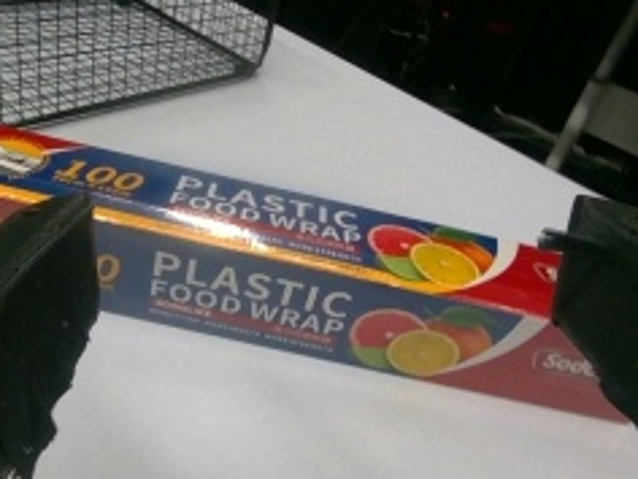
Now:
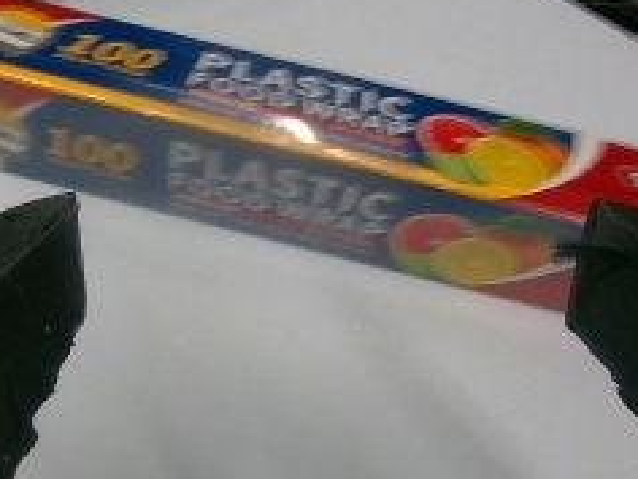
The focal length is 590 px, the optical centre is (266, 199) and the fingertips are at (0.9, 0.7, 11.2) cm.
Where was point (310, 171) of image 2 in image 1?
[277, 274]
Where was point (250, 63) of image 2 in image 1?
[218, 184]
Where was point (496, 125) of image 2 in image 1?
[432, 233]
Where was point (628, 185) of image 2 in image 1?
[545, 278]
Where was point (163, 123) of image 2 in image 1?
[149, 235]
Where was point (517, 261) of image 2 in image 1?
[462, 349]
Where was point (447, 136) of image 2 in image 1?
[394, 242]
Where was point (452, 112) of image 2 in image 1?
[394, 222]
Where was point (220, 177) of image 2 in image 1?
[198, 283]
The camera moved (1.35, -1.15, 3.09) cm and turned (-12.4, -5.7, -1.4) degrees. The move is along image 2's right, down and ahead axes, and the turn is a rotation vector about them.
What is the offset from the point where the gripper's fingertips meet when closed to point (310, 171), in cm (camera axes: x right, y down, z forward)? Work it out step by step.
Same point in image 1: (277, 274)
Lens distortion: small
With the camera's turn undone = (277, 274) rotated by (12.4, 5.7, 1.4) degrees = (336, 147)
Disparity in x = 336 - 310 = 26 px
Pixels from centre = 336 - 266 = 70 px
Depth = (focal length × move right - pixels from centre × move ahead) / disparity = (590 × 1.35 - 70 × 3.09) / 26 = (796.5 - 216.3) / 26 = 580.2 / 26 = 22.3 cm
Right of the camera = (x - centre x) × depth / focal length = (310 - 266) × 22.3 / 590 = 1.7 cm
Down from the camera = (y - centre y) × depth / focal length = (171 - 199) × 22.3 / 590 = -1.1 cm
Offset = (right, down, depth) - fingertips = (1.7, -1.1, 22.3) - (0.9, 0.7, 11.2) = (0.8, -1.8, 11.1) cm
Would closing now pinch that exact spot? no
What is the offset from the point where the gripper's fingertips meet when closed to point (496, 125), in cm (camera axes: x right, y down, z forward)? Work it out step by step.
Same point in image 1: (432, 233)
Lens distortion: small
With the camera's turn undone = (432, 233) rotated by (12.4, 5.7, 1.4) degrees = (500, 108)
Disparity in y = 108 - 125 = -17 px
Pixels from centre = 108 - 199 = -91 px
Depth = (focal length × move down - pixels from centre × move ahead) / disparity = (590 × (-1.15) - (-91) × 3.09) / (-17) = (-678.5 - (-281.19)) / (-17) = -397.31 / (-17) = 23.4 cm
Right of the camera = (x - centre x) × depth / focal length = (496 - 266) × 23.4 / 590 = 9.1 cm
Down from the camera = (y - centre y) × depth / focal length = (125 - 199) × 23.4 / 590 = -2.9 cm
Offset = (right, down, depth) - fingertips = (9.1, -2.9, 23.4) - (0.9, 0.7, 11.2) = (8.2, -3.6, 12.2) cm
Would closing now pinch that exact spot? no
